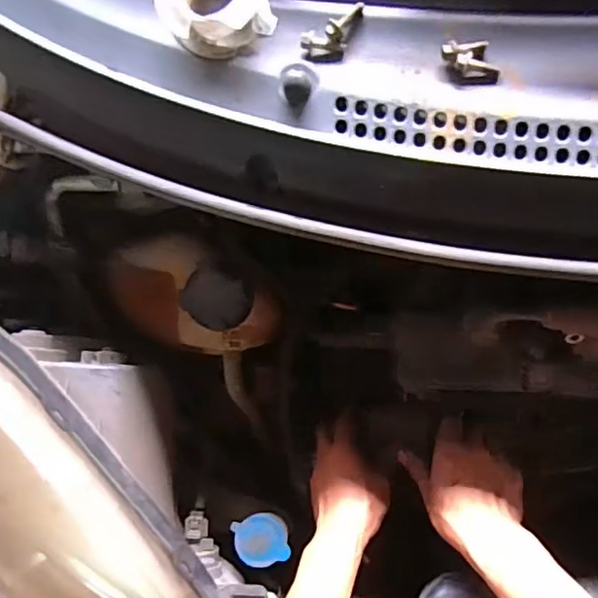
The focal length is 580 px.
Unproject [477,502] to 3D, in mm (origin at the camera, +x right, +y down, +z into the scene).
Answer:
(148, 169, 457)

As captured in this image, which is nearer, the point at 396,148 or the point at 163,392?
the point at 396,148

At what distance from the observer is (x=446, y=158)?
0.358 meters

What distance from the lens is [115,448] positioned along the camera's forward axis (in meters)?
0.472

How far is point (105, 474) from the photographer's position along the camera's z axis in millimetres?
467

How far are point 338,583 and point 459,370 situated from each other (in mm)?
200

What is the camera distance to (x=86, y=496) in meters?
0.464

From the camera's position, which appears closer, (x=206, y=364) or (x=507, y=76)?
(x=507, y=76)

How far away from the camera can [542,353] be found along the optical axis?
0.453 m

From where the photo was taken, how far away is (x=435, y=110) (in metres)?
0.356

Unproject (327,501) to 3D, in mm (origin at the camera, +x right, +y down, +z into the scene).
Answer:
(25, 179, 500)

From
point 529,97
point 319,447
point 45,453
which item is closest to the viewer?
point 529,97

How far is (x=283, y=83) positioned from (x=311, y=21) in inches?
1.73

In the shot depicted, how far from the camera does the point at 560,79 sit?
0.351 m

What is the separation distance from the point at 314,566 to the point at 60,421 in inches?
8.97

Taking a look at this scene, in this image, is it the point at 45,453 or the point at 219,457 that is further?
the point at 219,457

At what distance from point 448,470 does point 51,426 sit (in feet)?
1.059

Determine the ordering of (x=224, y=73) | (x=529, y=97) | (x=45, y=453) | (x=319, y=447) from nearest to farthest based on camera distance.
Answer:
(x=529, y=97), (x=224, y=73), (x=45, y=453), (x=319, y=447)

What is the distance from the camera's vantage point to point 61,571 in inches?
18.77

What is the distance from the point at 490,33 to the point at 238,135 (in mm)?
167

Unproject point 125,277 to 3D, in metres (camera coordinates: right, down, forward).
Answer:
(-0.162, -0.017, 0.580)

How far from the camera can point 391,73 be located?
0.368m

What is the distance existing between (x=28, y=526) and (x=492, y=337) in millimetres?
397
